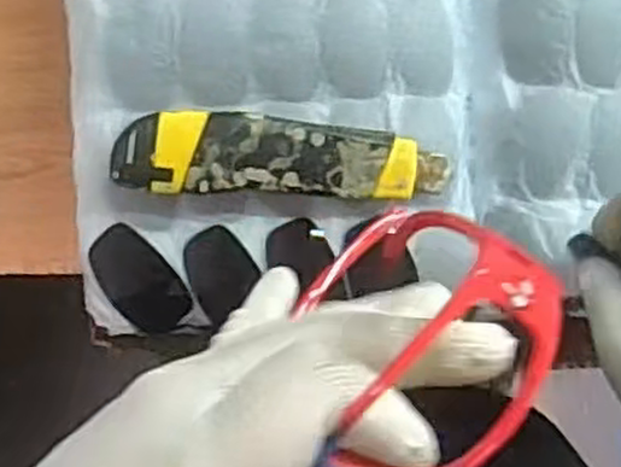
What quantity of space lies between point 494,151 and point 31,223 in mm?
279

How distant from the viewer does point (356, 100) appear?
0.45 metres

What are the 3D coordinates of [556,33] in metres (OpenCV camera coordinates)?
(0.121, -0.099, 0.442)

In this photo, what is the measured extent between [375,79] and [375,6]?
3.6 centimetres

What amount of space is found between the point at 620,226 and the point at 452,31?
5.38 inches

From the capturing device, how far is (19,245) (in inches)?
21.31

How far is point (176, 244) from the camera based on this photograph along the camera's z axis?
44.0cm

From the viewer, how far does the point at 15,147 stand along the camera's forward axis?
539 millimetres

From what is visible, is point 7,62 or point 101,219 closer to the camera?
point 101,219

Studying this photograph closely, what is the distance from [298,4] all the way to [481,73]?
0.333 feet

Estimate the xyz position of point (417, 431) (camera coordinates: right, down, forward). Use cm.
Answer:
(2.6, 4.8, 22.5)

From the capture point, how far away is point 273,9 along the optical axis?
43.7cm

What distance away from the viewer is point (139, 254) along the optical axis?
1.456ft

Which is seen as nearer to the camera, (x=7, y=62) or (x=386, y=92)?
(x=386, y=92)

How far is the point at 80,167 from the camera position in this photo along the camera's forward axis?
1.427 ft

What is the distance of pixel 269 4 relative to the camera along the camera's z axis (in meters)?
0.44

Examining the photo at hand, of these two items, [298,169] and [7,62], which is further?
[7,62]

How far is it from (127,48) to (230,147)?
0.07 m

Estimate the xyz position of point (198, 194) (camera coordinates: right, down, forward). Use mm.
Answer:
(-55, -19, 434)

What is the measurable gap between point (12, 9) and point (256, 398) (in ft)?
1.35

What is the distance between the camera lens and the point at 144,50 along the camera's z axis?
43.2 centimetres
